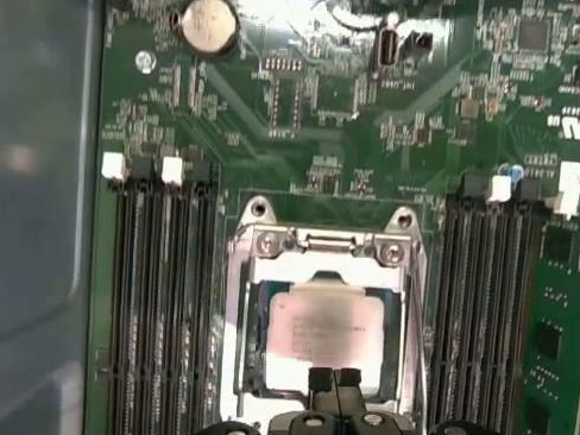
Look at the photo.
### How far would I have to move to get from the surface at [442, 287] to the surface at [577, 23] in a straight line, in centimetres? No need to be exact. Number only.
11

### Camera distance of the surface at [12, 100], in centimetres? No need to be exact. Number only.
13

### Is there a coin battery in this image?
Yep.

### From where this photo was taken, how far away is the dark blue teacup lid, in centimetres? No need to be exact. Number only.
Not in view.

